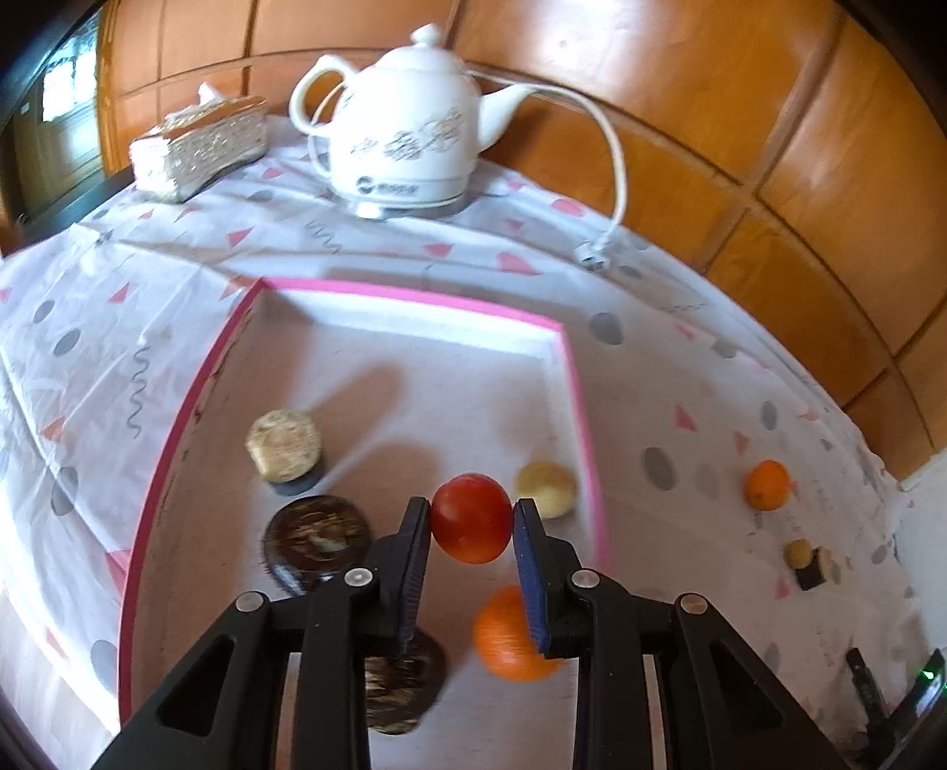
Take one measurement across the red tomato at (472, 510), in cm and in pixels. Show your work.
Real span: about 3.0 cm
Edge pixels: (472, 473), (472, 563)
Apparent span = 563 - 473 = 90 px
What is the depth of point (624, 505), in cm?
18.2
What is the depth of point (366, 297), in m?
0.19
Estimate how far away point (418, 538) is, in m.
0.10
